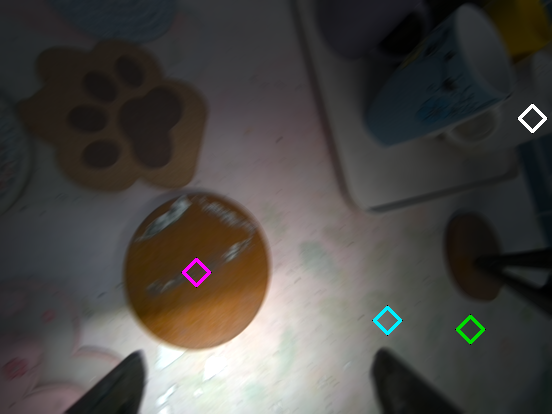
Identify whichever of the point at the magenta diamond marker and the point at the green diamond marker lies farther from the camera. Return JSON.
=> {"estimate": "point at the green diamond marker"}
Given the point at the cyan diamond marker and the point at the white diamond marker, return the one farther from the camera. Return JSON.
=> {"estimate": "point at the white diamond marker"}
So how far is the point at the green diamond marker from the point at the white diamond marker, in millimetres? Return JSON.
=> {"estimate_mm": 246}
